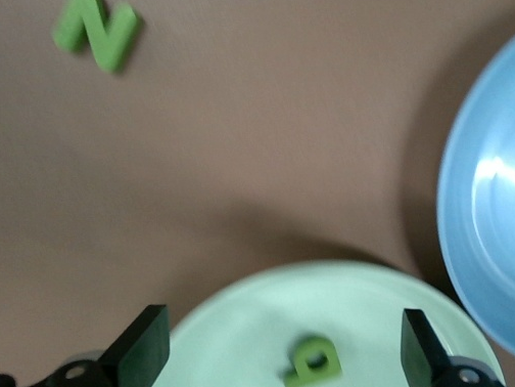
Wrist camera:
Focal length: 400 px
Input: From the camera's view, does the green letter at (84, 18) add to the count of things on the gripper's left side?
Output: Yes
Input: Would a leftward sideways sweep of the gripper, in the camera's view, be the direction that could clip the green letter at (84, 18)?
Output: Yes
